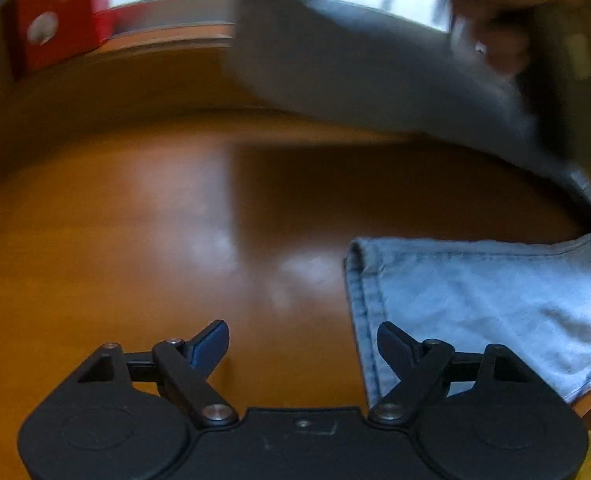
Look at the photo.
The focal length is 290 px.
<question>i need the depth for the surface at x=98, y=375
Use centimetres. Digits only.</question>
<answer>7.3</answer>
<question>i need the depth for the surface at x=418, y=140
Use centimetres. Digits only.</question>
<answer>34.6</answer>
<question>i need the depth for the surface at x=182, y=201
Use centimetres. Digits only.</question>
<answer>23.8</answer>
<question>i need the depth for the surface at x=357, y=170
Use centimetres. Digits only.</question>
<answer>28.5</answer>
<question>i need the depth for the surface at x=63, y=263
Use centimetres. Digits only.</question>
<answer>18.5</answer>
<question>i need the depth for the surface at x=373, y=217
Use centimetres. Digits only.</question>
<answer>24.8</answer>
